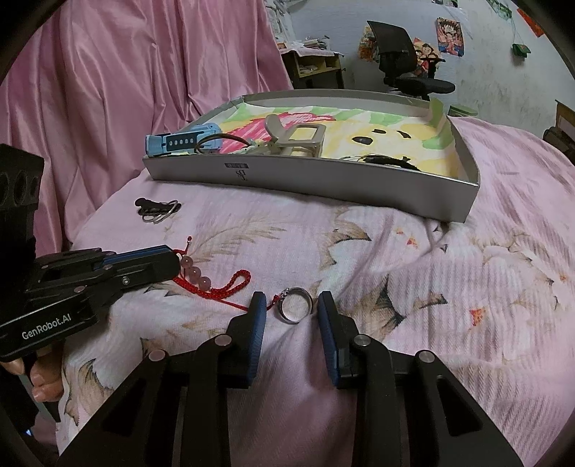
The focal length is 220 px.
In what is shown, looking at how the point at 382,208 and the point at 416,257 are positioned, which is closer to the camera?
the point at 416,257

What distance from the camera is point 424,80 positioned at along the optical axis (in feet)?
3.221

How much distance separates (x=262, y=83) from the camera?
2.612 feet

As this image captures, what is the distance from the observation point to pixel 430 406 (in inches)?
1.61

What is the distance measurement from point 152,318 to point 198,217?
81 mm

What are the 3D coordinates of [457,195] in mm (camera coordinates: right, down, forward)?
(106, -29, 108)

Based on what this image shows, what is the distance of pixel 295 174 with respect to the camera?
5.96 inches

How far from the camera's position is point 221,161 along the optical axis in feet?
0.555

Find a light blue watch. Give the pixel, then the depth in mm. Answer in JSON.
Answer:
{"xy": [179, 142], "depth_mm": 199}

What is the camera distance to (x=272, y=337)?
9.6 centimetres

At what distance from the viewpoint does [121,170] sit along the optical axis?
0.353 metres

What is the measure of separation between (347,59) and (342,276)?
2.139 metres

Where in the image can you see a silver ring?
(295,309)

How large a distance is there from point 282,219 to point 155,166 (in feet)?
0.626

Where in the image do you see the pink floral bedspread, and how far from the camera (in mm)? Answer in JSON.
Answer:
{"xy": [395, 273], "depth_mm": 96}

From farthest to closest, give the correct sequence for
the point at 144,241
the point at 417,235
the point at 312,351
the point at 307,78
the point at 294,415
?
the point at 307,78 → the point at 144,241 → the point at 417,235 → the point at 312,351 → the point at 294,415

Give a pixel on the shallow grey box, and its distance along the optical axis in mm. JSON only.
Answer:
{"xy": [323, 183], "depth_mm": 147}

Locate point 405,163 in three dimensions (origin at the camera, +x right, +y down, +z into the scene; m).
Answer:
(0.103, -0.069, 0.167)

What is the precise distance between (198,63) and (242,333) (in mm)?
1014

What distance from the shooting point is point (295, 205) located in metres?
0.149

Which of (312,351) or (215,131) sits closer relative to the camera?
(312,351)
